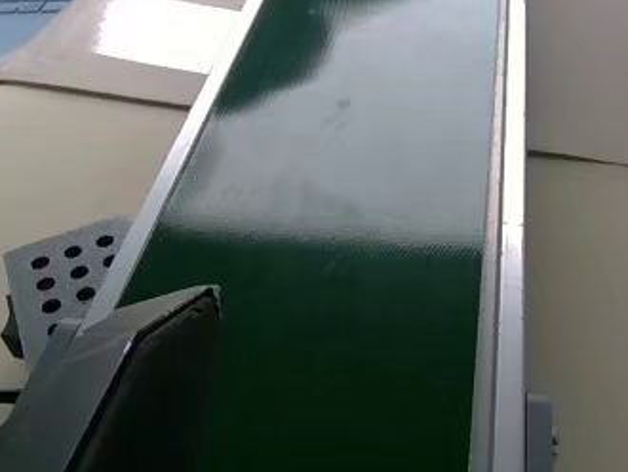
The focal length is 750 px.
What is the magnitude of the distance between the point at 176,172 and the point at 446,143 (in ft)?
0.237

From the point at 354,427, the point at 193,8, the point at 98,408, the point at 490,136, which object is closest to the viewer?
the point at 98,408

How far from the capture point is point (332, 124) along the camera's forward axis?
0.708ft

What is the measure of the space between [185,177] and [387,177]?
0.053m

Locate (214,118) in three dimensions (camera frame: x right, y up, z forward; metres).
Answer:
(-0.028, 0.033, 0.224)

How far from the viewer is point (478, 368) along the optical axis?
150 millimetres

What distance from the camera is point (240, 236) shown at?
0.620 feet

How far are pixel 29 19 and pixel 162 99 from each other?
0.271 meters

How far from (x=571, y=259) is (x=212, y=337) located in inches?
6.93

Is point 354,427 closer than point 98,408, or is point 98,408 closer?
point 98,408

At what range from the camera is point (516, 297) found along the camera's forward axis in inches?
6.07

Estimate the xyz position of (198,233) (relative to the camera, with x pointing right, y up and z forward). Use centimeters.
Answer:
(-2.8, 0.0, 19.2)

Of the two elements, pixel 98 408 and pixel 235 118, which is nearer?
pixel 98 408

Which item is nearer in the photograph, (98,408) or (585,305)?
(98,408)

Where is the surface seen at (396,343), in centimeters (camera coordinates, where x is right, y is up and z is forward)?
(1.8, -2.3, 16.0)

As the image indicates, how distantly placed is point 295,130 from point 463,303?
77 mm

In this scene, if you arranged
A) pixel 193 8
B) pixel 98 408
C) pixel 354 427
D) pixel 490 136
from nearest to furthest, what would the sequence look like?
pixel 98 408
pixel 354 427
pixel 490 136
pixel 193 8

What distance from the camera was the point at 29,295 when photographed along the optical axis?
8.61 inches

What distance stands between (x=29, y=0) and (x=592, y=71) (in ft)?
1.363

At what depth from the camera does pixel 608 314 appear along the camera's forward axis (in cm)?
22.7

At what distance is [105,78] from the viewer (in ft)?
1.149

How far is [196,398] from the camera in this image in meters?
0.094

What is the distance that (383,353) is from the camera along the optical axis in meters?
0.159
